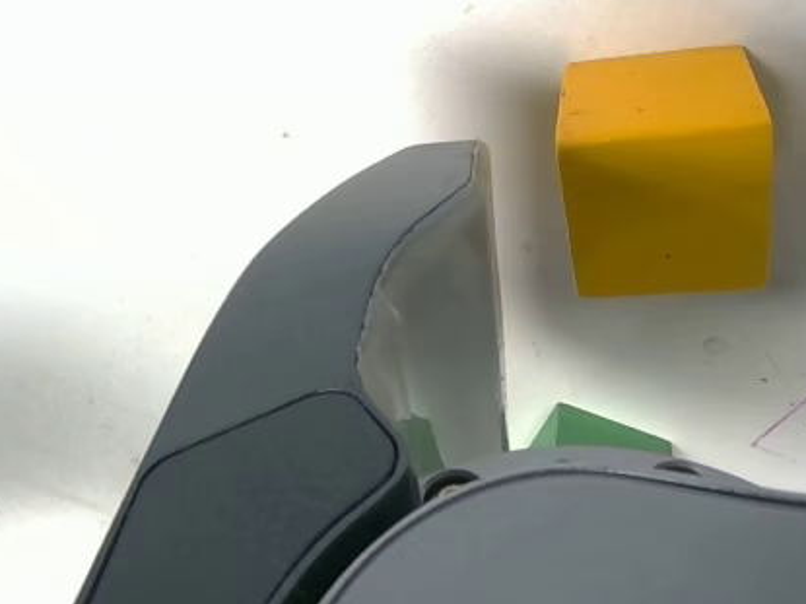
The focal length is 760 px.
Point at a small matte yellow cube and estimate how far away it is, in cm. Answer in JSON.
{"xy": [665, 148], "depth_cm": 14.5}
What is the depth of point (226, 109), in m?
0.200
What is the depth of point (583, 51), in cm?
17.8
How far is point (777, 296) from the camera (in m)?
0.209
